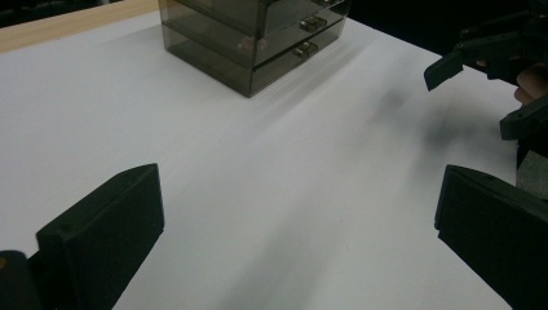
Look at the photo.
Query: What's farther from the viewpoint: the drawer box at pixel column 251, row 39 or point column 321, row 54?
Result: point column 321, row 54
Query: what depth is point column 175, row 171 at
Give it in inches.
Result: 9.1 in
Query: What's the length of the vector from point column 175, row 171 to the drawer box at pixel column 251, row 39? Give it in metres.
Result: 0.137 m
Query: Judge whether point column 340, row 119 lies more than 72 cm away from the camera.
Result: no
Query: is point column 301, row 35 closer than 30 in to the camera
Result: yes
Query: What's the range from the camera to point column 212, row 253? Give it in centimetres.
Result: 19.2 cm
